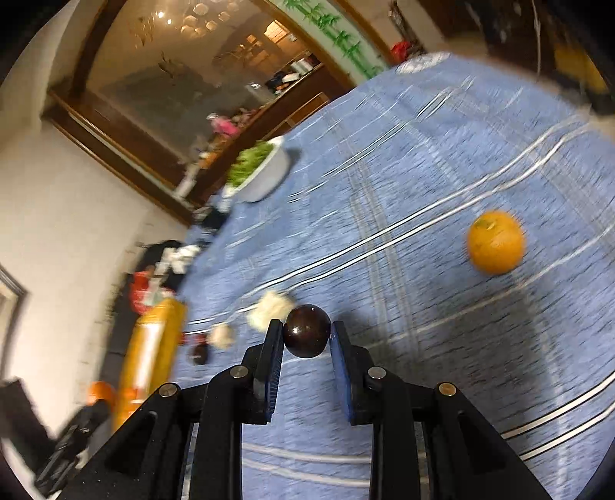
Q: The small dark round fruit seen at 307,335 is how far from the camera in cm?
A: 11.4 cm.
Q: The point at 279,269 is how far from the camera in cm?
A: 24.5 cm.
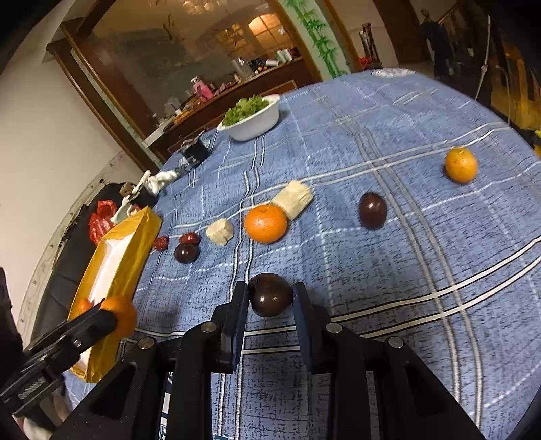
Q: The dark plum seen at 271,294 is how far from the camera in cm?
A: 11.2 cm.
Q: The point at 140,92 is how far from the camera in cm?
A: 110.9 cm.
